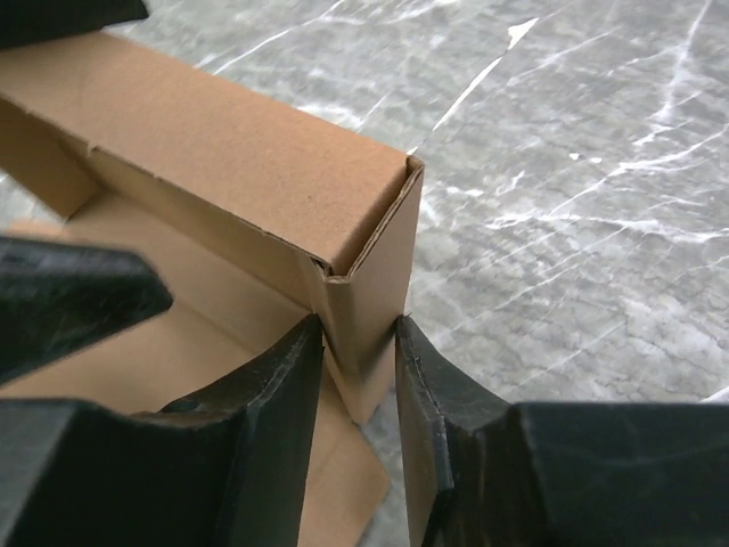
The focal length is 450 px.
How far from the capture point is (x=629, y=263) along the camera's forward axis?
20.8 centimetres

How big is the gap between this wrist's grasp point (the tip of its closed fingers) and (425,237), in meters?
0.087

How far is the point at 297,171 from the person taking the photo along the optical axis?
88 mm

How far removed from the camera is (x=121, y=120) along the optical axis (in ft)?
0.319

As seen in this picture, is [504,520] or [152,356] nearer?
[504,520]

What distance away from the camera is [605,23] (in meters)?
0.258

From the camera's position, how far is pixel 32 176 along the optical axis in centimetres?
18.3

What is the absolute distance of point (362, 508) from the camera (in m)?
0.181

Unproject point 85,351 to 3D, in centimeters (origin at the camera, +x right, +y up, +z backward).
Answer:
(-13.7, -3.8, -21.1)

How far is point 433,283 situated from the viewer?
8.43 inches

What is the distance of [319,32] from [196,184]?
232mm

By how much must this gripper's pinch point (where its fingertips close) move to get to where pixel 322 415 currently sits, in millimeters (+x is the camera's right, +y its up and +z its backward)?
(-16, -44, -46)

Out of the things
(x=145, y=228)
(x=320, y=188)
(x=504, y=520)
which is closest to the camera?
(x=504, y=520)

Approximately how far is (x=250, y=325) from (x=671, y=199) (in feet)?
0.700

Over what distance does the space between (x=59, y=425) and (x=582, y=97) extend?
0.272m

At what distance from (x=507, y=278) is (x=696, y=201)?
10.1 cm

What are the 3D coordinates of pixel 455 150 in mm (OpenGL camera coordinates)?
(44, 64, -239)

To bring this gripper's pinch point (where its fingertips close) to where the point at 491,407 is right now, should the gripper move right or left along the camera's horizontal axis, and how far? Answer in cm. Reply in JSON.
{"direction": "right", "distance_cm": 2.5}

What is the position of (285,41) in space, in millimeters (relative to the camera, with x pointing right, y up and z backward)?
(-55, 144, -279)

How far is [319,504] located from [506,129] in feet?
0.669

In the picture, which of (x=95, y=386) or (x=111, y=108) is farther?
(x=95, y=386)

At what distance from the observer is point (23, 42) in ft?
0.359

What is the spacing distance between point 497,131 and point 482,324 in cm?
10.7

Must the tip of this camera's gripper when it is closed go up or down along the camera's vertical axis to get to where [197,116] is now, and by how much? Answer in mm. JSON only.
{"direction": "up", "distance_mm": 52}

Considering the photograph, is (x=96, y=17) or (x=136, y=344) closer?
(x=96, y=17)

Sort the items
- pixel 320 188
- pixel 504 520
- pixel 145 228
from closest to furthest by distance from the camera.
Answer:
pixel 504 520 < pixel 320 188 < pixel 145 228

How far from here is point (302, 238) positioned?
8.1 cm
